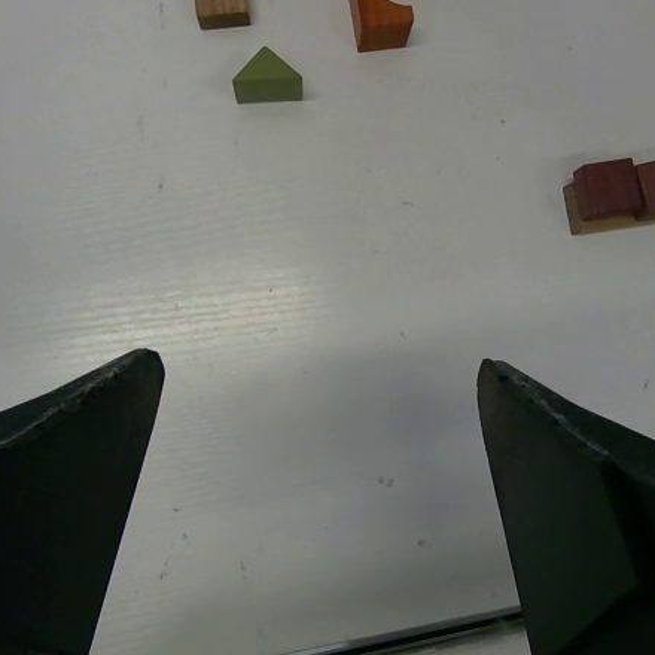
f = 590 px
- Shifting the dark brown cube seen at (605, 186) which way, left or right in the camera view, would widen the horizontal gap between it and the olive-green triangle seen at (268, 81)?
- Right.
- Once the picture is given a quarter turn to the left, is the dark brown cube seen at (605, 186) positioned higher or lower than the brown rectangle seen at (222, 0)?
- Higher.
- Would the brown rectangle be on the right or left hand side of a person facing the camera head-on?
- Right.
